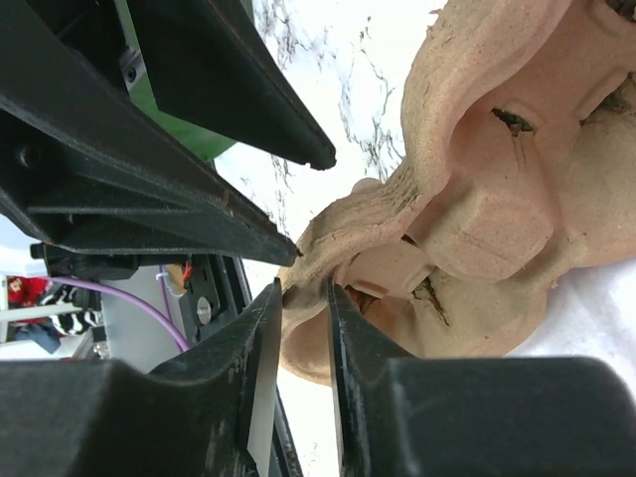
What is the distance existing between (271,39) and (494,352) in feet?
0.959

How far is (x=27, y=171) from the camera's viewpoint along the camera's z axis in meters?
0.102

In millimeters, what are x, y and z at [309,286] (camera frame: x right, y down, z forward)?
(-4, 17, 142)

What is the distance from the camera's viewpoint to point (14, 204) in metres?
0.103

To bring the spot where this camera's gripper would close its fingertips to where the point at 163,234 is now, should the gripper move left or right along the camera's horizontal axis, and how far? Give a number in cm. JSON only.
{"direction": "left", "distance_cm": 4.7}

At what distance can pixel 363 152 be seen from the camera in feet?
0.839

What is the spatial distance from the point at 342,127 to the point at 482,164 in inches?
6.08

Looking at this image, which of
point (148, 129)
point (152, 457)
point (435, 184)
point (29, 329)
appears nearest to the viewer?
point (152, 457)

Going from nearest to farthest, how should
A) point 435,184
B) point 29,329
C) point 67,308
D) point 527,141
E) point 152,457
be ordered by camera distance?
point 152,457 → point 435,184 → point 527,141 → point 67,308 → point 29,329

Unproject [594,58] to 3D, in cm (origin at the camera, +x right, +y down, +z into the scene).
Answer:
(9.5, -6.3, 13.4)

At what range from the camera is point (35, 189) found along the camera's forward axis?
0.106 metres

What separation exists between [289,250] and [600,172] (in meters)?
0.117

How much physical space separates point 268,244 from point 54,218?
6.6 centimetres

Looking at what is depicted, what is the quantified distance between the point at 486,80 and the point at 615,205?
78 mm

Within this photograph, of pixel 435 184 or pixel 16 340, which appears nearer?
pixel 435 184

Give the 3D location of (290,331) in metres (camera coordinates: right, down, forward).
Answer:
(-0.012, 0.036, 0.156)

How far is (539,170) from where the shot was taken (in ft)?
0.459

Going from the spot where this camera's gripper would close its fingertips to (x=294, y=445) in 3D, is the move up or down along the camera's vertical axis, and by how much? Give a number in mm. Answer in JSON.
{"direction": "down", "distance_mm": 152}

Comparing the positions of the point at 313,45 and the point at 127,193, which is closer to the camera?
the point at 127,193

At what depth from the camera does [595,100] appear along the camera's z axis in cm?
13.9

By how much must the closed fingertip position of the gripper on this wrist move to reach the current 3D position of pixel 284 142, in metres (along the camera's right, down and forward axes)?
(-0.008, -0.057, 0.001)

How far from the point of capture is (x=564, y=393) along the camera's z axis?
0.032 meters

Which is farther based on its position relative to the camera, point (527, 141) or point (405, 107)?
point (527, 141)

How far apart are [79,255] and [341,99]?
26.3cm

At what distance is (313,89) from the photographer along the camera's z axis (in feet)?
0.950

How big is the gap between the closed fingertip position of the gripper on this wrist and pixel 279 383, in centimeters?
21.7

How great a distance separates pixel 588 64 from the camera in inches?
5.30
